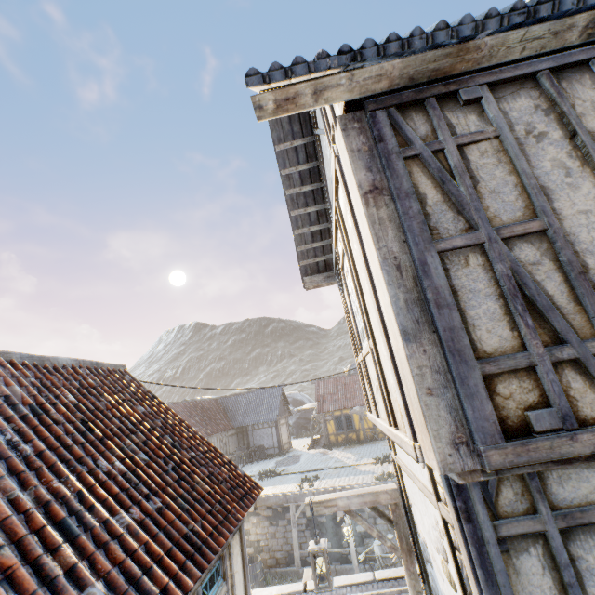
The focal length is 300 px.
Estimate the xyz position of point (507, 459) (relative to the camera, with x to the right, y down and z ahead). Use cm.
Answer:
(124, 96, 176)

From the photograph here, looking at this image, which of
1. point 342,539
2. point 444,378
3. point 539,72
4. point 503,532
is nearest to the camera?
point 444,378

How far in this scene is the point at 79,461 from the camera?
3637mm

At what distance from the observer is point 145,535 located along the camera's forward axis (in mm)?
3203

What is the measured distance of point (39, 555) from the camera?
94.3 inches

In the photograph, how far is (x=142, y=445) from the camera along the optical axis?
4723 millimetres

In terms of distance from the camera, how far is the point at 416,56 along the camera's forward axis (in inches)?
91.5

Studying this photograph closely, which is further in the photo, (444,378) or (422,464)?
(422,464)

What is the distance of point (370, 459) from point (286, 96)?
21.3m

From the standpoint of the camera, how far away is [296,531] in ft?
47.8

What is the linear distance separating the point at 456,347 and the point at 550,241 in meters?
1.08

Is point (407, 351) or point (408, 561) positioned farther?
point (408, 561)

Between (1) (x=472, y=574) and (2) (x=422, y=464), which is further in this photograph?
(2) (x=422, y=464)

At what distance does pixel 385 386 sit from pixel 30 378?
5.13 meters

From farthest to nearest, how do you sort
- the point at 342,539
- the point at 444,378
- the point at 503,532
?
the point at 342,539, the point at 503,532, the point at 444,378

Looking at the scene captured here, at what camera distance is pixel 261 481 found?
1908 centimetres

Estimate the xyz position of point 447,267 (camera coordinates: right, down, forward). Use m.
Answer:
(1.11, -0.22, 2.20)

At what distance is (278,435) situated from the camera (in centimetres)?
2731

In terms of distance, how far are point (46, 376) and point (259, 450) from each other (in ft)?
83.4

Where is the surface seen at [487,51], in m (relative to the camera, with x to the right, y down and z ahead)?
(1.53, -1.97, 2.39)

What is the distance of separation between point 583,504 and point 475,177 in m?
2.56

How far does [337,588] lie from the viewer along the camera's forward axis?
725cm

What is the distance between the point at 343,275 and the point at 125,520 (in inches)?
164
